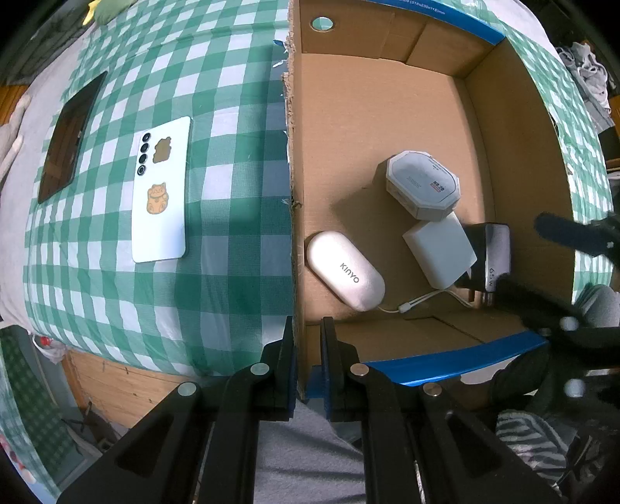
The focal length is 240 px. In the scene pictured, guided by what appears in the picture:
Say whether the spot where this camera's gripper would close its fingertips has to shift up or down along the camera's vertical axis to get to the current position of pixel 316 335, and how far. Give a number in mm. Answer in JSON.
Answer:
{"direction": "down", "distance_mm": 22}

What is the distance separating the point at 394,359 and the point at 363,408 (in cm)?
7.1

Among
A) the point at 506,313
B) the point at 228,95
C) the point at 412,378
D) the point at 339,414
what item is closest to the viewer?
the point at 339,414

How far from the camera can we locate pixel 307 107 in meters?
0.20

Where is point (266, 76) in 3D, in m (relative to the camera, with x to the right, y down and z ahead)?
(-0.046, -0.202, 0.201)

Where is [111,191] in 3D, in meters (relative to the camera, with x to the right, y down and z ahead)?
(-0.241, -0.085, 0.209)

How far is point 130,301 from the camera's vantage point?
210 mm

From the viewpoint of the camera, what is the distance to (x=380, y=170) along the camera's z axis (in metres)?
0.20

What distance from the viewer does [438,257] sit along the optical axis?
17.9cm

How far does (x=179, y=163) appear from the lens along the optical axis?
0.21 metres

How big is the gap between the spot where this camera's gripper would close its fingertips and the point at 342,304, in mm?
82

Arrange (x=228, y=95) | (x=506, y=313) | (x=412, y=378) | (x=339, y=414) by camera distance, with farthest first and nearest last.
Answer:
(x=228, y=95) → (x=506, y=313) → (x=412, y=378) → (x=339, y=414)

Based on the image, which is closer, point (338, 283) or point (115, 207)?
point (338, 283)

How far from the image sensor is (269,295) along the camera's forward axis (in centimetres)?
20.7

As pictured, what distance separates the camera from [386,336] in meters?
0.17

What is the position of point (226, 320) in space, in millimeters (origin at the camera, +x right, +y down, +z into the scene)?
(-76, 54, 208)

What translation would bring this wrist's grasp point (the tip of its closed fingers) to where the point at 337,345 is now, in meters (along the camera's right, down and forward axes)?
(0.012, 0.000, -0.035)

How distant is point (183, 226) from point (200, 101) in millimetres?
146

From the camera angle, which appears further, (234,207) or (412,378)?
(234,207)

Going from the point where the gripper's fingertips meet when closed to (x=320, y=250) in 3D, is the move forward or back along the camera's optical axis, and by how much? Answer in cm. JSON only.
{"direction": "forward", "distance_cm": 4.9}

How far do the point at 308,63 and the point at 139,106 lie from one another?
0.729ft

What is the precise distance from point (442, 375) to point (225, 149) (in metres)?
0.25

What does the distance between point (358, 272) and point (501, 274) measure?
0.15m

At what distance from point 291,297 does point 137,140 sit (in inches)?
10.37

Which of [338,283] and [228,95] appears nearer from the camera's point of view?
[338,283]

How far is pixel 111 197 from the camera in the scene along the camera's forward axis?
0.21 m

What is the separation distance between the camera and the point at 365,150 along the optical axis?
20.3 centimetres
